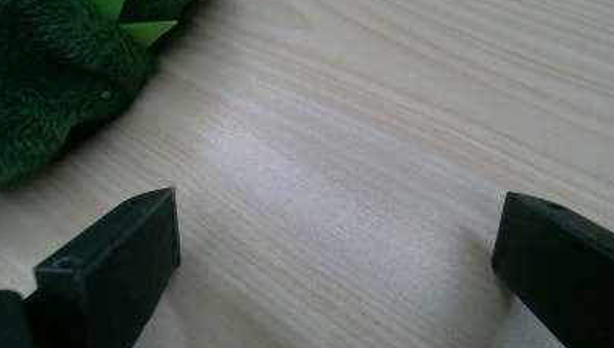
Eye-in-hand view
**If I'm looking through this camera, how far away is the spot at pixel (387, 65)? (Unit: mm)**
136 mm.

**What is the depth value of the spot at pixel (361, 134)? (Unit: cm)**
12 cm.

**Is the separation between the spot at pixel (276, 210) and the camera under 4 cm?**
No.

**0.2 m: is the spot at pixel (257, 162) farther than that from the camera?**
No.

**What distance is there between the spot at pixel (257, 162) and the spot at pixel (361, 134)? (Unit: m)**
0.04 m.

